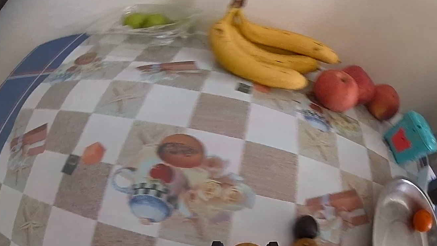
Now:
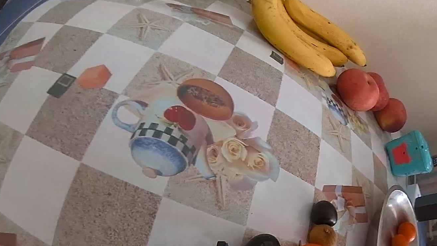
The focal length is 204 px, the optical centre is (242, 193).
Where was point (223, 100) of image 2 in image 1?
[195, 148]
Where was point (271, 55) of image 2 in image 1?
[237, 88]
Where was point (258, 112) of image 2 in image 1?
[228, 150]
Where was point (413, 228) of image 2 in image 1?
[429, 215]
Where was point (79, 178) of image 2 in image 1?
[98, 232]
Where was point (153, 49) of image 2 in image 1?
[132, 118]
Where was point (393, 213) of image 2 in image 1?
[402, 205]
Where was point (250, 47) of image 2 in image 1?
[215, 88]
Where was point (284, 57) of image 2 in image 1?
[252, 84]
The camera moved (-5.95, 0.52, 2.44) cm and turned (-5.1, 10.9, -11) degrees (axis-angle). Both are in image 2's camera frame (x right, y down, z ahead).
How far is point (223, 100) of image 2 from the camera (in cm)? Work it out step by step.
In image 1: (195, 148)
Lens distortion: too large to triangulate
Estimated depth ~ 16.7 cm
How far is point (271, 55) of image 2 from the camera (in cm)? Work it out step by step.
In image 1: (237, 88)
Lens distortion: too large to triangulate
Estimated depth ~ 21.3 cm
